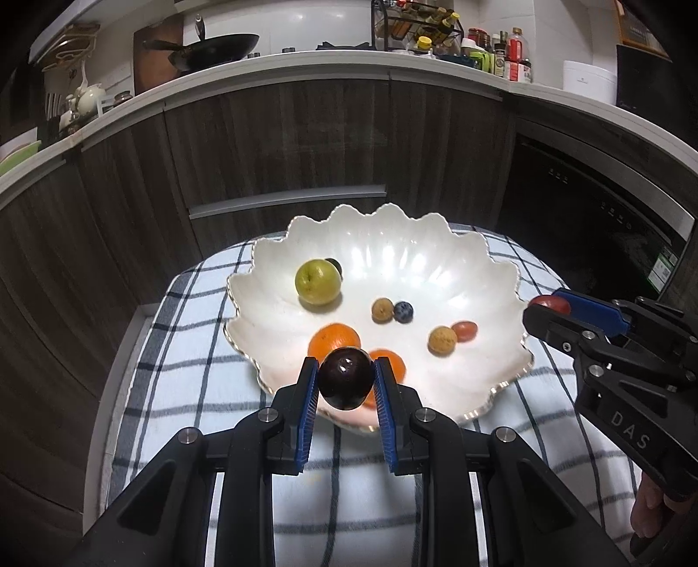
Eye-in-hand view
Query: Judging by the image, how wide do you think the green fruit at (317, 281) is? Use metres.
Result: Something like 0.048m.
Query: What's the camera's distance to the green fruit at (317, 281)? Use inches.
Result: Around 10.3in.
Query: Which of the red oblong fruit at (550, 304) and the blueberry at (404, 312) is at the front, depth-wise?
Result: The red oblong fruit, it seems.
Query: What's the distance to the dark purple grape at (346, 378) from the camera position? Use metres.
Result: The depth is 0.106m.
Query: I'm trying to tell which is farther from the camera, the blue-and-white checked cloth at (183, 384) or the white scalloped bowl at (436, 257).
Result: I'd go with the white scalloped bowl.
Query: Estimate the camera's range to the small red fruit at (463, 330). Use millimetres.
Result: 242mm.
